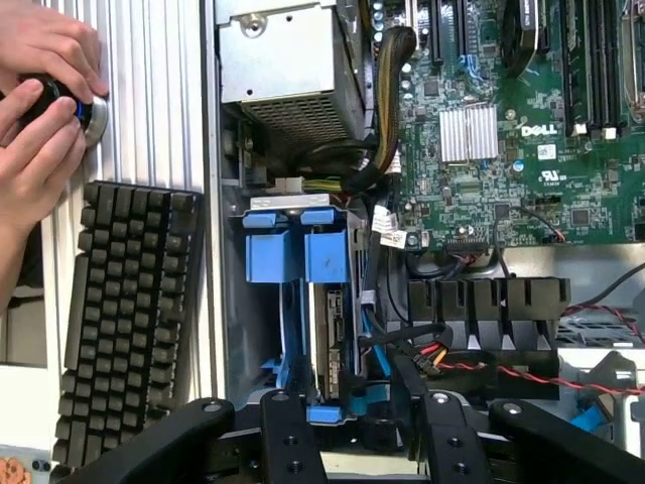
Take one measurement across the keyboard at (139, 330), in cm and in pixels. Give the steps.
Real size ~ 12.5 cm
Edge pixels: (69, 322), (189, 336)
Size in pixels = sqrt((189 - 69)**2 + (336 - 322)**2) = 121 px
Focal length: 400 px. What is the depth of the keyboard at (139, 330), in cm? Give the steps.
Distance = focal length * real size / size in pixels = 400 * 12.5 / 121 = 41.3 cm
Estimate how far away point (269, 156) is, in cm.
26.4
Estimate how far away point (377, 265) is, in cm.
28.0
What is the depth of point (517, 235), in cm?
32.3
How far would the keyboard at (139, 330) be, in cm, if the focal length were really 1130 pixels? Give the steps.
Distance = focal length * real size / size in pixels = 1130 * 12.5 / 121 = 116.7 cm
